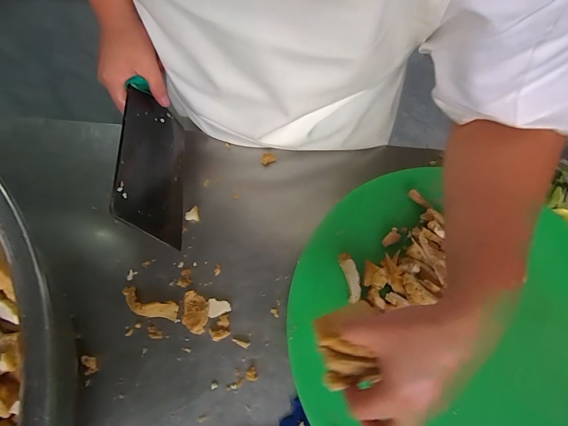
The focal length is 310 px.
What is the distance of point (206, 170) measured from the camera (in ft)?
1.556

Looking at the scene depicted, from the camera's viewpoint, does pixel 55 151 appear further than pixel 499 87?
Yes

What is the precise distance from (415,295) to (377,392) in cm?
13.7

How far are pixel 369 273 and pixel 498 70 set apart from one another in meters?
0.246

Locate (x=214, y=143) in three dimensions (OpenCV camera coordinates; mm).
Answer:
(-109, -109, 489)

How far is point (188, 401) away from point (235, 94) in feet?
1.153

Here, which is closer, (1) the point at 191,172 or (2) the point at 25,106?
(1) the point at 191,172

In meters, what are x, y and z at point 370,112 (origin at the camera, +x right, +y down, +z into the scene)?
(0.111, -0.129, 0.401)

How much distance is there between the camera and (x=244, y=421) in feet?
1.217

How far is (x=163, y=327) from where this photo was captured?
405mm

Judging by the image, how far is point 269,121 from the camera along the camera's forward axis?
30.7cm

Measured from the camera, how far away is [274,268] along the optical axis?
0.434m

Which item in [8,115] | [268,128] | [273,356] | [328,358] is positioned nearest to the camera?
[328,358]

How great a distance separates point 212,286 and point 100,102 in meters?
1.973

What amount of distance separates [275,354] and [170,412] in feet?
0.452

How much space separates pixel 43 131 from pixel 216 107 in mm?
338

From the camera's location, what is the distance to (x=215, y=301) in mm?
407

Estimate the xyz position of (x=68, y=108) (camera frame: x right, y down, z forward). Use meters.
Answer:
(-1.220, -0.591, 1.776)

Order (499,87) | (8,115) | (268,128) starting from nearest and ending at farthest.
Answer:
(499,87)
(268,128)
(8,115)

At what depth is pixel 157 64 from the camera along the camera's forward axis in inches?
14.24

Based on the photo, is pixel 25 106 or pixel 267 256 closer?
pixel 267 256

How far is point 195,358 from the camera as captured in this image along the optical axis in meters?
0.394

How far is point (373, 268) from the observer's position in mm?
384
